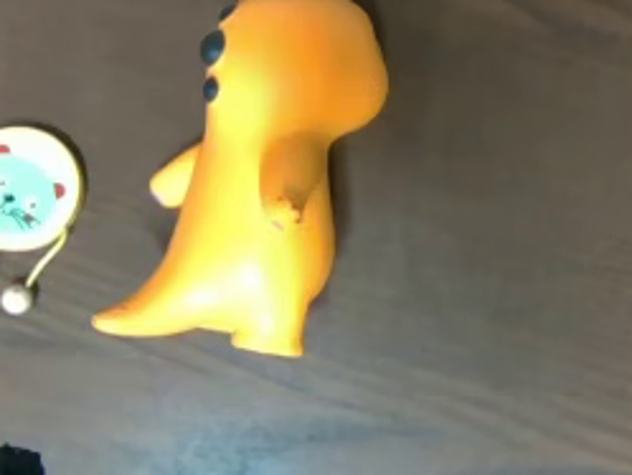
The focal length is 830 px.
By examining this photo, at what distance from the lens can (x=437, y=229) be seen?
1.150ft

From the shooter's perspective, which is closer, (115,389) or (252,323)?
(252,323)

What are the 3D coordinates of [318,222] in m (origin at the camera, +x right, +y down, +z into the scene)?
(0.002, -0.006, 0.298)

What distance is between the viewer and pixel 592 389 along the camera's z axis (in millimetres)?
345

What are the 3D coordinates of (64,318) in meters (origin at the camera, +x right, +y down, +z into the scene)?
(-0.101, 0.033, 0.357)

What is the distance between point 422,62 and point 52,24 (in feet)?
0.517

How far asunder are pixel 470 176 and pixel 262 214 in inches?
4.22

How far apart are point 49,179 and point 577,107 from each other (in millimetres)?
224

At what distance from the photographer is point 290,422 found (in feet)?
1.150

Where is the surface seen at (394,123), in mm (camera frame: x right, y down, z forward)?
(35, -49, 353)

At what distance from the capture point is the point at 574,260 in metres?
0.347

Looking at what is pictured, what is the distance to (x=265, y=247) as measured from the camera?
29.0 cm

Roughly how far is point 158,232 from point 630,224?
0.202 m

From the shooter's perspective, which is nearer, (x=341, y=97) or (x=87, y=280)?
(x=341, y=97)

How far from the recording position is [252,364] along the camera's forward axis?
35.2 cm

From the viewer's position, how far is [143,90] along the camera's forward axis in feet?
1.178

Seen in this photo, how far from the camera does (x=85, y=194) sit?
14.07 inches

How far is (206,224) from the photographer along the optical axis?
11.70 inches

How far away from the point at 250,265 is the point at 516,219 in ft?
0.406

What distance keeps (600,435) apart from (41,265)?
24.4cm
